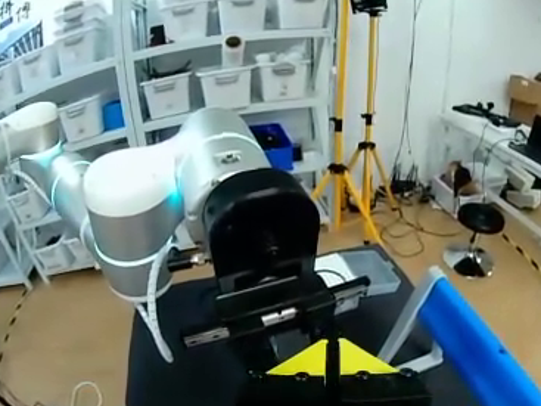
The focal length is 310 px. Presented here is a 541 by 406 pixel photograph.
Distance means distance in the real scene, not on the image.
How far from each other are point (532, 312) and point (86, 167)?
2.113 metres

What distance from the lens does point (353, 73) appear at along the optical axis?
7.102 feet

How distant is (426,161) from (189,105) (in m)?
2.167

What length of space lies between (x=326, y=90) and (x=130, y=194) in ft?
6.243

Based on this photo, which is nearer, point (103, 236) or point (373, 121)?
point (103, 236)

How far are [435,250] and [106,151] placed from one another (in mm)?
2498

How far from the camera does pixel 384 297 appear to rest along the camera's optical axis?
0.659 metres

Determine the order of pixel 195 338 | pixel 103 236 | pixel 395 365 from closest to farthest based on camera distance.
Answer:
pixel 195 338, pixel 103 236, pixel 395 365

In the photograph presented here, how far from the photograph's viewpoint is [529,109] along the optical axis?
2202 millimetres

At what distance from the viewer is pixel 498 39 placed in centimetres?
211.4

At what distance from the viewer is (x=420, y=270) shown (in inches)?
69.29

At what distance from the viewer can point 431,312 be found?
34.6cm

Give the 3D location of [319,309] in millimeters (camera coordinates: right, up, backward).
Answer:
(29, -66, -185)

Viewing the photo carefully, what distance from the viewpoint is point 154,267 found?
11.51 inches

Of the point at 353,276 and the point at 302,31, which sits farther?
the point at 302,31

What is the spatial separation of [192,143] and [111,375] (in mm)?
1593

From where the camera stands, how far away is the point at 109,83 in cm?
185.6

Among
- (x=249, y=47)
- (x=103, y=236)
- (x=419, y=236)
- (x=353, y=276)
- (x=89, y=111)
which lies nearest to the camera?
(x=103, y=236)

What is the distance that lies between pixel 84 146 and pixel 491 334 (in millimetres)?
2016

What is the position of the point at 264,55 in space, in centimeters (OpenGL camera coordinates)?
(-6.3, 80.3, -157.4)

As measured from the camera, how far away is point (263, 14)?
1.512 m

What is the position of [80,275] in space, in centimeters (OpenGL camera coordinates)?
(-151.7, -50.3, -205.8)
